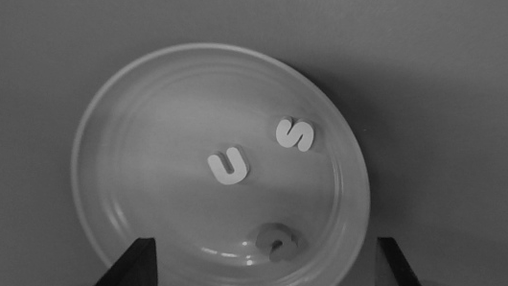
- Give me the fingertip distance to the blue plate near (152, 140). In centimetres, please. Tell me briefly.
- Around 12.8 centimeters, I'd say.
